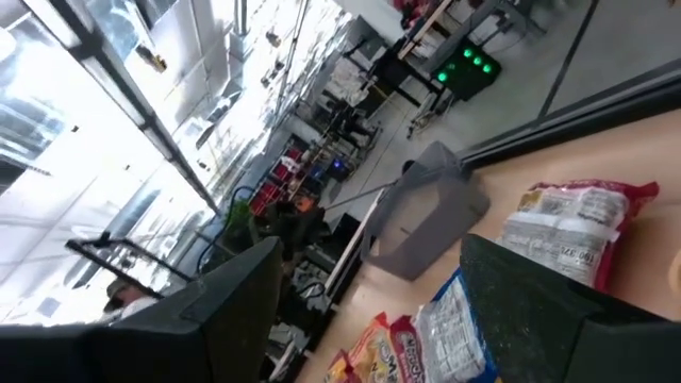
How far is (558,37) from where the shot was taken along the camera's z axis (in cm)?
231.7

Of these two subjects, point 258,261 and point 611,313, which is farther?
point 258,261

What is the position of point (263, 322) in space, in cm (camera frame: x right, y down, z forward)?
(-1.9, 3.2, 8.4)

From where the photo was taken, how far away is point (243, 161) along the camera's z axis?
417.8 centimetres

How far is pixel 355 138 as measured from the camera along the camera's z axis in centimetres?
427.8

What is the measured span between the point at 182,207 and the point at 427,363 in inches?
165.82

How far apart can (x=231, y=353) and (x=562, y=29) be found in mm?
2975

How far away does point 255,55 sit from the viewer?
4005 millimetres

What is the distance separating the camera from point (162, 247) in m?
3.977

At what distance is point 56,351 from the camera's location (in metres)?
0.035

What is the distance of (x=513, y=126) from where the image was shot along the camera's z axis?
7.045ft

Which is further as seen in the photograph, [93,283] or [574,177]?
[93,283]

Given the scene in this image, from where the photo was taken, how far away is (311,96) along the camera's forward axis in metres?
4.177

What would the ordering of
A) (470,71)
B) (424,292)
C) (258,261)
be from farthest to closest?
(470,71)
(424,292)
(258,261)

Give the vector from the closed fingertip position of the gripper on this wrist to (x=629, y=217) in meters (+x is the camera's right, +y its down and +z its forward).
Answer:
(0.206, 0.001, 0.149)

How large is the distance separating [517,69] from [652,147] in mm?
2697

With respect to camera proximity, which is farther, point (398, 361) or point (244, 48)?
point (244, 48)

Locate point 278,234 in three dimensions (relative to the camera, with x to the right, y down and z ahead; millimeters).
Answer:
(-117, 77, 633)

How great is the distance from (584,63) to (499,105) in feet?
2.149

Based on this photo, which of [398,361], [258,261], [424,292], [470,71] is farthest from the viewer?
[470,71]

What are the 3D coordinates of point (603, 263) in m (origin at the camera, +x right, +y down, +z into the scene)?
(0.191, 0.052, 0.250)

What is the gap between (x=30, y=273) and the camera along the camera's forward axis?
3266mm

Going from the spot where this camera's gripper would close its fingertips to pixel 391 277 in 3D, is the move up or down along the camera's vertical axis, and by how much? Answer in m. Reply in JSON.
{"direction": "down", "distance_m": 0.127}

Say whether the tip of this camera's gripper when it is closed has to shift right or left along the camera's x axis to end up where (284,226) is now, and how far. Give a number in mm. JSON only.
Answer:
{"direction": "left", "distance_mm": 116}

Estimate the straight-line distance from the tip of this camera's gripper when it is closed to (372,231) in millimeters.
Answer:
499

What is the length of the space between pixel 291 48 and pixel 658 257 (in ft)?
13.906

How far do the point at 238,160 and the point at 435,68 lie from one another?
245.4 cm
